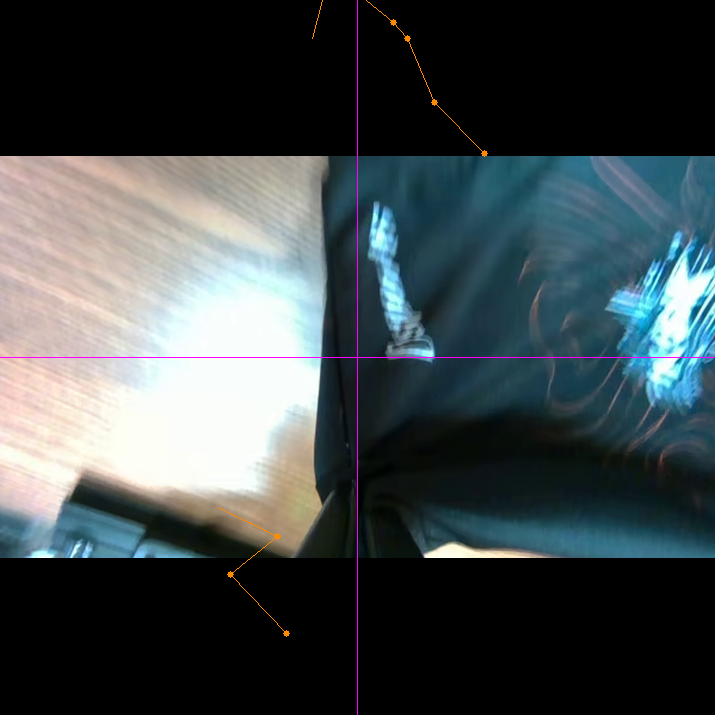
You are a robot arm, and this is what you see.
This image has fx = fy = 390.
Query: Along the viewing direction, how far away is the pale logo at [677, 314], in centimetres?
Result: 18.6 centimetres
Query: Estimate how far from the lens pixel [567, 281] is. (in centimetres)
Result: 18.1 centimetres
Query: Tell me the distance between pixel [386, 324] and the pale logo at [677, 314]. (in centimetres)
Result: 14.2 centimetres
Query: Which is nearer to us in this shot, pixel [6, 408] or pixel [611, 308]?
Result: pixel [611, 308]
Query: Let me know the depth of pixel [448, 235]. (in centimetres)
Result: 17.1 centimetres
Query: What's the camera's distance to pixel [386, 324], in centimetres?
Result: 18.9 centimetres
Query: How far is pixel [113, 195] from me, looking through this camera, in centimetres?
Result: 16.5 centimetres
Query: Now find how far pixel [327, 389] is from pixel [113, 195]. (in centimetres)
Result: 12.9 centimetres
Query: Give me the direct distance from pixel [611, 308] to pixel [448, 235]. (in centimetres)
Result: 9.0 centimetres
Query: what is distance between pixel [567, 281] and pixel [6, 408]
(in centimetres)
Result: 31.0 centimetres
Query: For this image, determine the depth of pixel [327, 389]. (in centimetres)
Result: 20.6 centimetres
